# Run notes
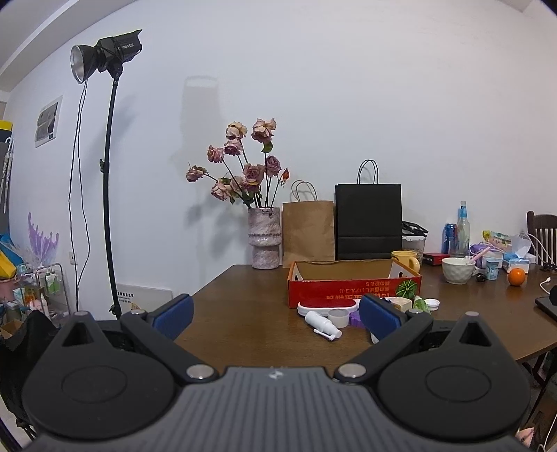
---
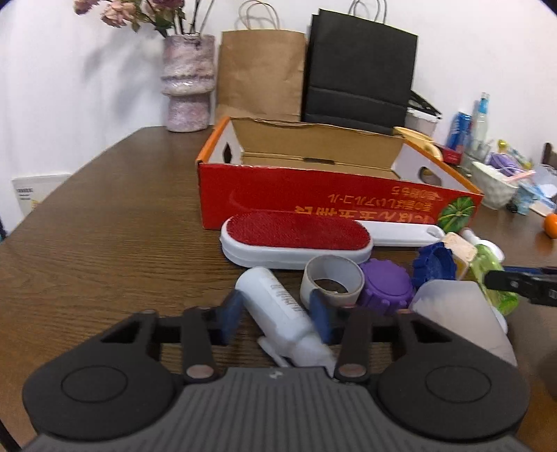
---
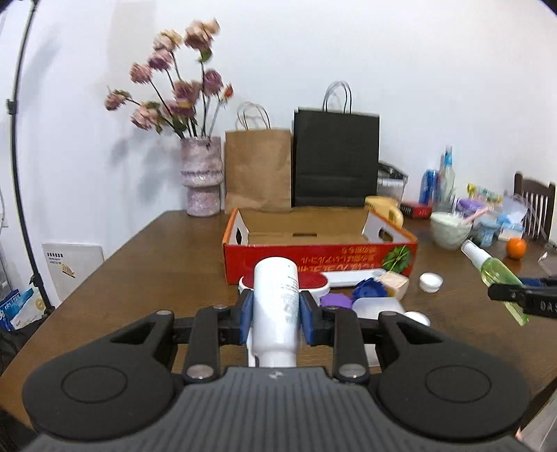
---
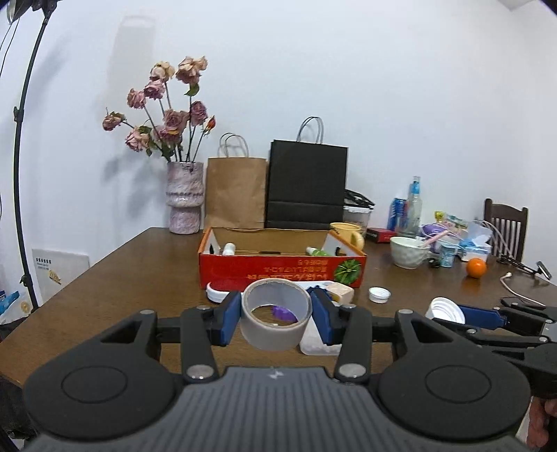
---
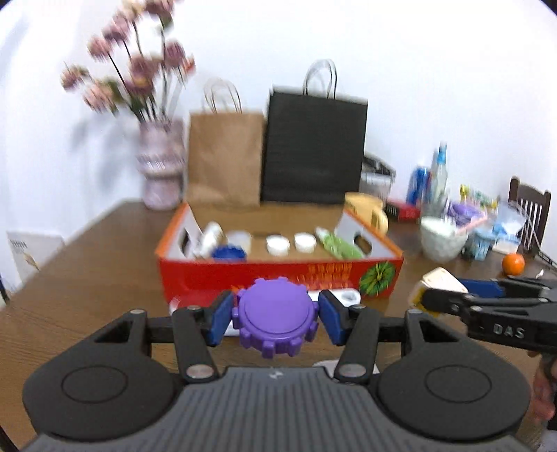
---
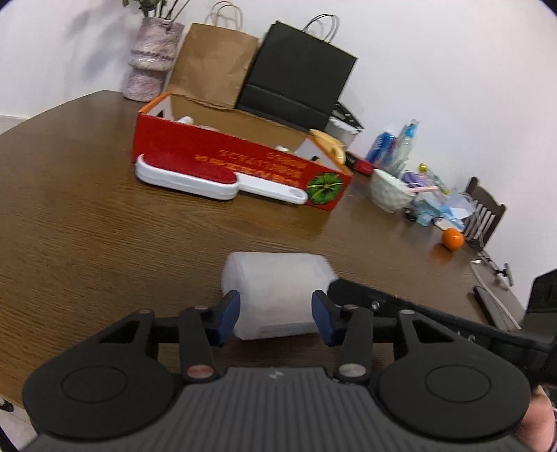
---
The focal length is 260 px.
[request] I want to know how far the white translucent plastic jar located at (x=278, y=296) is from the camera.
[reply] The scene depth at the white translucent plastic jar located at (x=278, y=296) is 167 mm.
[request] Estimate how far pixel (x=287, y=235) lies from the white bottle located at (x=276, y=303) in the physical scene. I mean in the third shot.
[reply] The straight-line distance between the white bottle located at (x=276, y=303) and pixel (x=287, y=235) is 495 mm.
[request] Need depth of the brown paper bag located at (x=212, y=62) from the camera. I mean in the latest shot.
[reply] Along the camera's viewing axis, the brown paper bag located at (x=212, y=62) is 589 mm out.
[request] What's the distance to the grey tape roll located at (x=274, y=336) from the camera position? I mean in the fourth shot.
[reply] The picture puts the grey tape roll located at (x=274, y=336) at a depth of 131 mm.
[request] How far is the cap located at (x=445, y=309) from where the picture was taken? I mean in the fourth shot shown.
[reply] The cap located at (x=445, y=309) lies at roughly 198 mm from the camera.
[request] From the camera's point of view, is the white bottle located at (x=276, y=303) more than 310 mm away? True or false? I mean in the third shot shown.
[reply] false
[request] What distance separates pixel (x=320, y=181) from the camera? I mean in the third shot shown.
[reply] In camera coordinates, pixel (x=320, y=181) has a depth of 751 mm.
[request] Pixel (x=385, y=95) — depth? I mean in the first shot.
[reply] From where the picture was taken, pixel (x=385, y=95) is about 972 mm away.
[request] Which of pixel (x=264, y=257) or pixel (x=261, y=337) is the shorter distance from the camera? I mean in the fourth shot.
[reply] Comparing pixel (x=264, y=257) with pixel (x=261, y=337), the nearer to the camera is pixel (x=261, y=337).
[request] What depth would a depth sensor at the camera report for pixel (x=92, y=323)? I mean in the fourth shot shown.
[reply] Along the camera's viewing axis, pixel (x=92, y=323) is 303 mm out.
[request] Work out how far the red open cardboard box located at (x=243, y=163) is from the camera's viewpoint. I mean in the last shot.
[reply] The depth of the red open cardboard box located at (x=243, y=163) is 344 mm.
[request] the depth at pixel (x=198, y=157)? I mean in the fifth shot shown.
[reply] The camera sees pixel (x=198, y=157) at a depth of 671 mm.
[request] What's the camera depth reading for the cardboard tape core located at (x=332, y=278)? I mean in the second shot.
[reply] The distance from the camera to the cardboard tape core located at (x=332, y=278) is 207 mm.
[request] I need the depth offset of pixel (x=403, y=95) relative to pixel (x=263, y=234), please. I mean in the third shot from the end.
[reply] The depth gap between pixel (x=263, y=234) and the farther pixel (x=403, y=95) is 179 mm.
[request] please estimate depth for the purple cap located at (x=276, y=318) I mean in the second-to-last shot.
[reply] The picture puts the purple cap located at (x=276, y=318) at a depth of 139 mm.
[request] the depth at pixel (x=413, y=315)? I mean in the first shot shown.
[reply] Pixel (x=413, y=315) lies at roughly 91 mm from the camera.
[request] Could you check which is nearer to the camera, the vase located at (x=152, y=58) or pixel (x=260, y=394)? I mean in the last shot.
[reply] In the comparison between the vase located at (x=152, y=58) and pixel (x=260, y=394), the closer to the camera is pixel (x=260, y=394).
